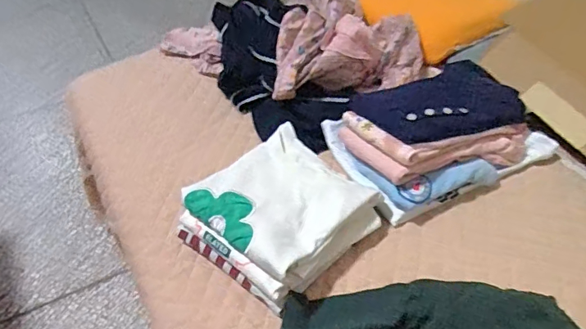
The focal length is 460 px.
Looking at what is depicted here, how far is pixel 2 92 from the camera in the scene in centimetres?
179.6

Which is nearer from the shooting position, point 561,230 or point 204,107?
point 561,230

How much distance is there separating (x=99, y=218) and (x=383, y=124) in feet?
2.952

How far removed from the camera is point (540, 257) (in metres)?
0.653

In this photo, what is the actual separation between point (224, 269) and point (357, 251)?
194mm

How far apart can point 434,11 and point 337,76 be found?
0.446m

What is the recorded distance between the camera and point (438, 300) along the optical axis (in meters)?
0.593

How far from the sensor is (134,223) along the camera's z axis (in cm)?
75.9

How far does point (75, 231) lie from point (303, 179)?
864 millimetres

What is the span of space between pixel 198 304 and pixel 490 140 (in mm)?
512

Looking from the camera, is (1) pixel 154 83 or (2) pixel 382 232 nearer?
(2) pixel 382 232

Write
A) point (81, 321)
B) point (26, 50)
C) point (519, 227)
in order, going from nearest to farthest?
point (519, 227) < point (81, 321) < point (26, 50)

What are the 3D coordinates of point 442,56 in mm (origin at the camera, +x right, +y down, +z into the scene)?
(317, -227, 1006)

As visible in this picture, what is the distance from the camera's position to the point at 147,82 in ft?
3.194

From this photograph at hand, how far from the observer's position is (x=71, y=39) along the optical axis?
2.247 m

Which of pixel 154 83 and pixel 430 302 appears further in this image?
pixel 154 83

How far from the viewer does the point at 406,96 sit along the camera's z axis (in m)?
0.763

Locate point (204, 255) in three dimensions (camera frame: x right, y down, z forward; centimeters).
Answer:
(-12.9, 13.4, 66.1)

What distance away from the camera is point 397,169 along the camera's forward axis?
2.214ft

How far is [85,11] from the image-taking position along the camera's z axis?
8.041ft

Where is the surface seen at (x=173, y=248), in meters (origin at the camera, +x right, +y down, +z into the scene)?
(-0.180, 0.127, 0.682)

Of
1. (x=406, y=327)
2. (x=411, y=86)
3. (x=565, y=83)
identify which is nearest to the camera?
(x=406, y=327)

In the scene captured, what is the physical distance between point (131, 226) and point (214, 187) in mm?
217
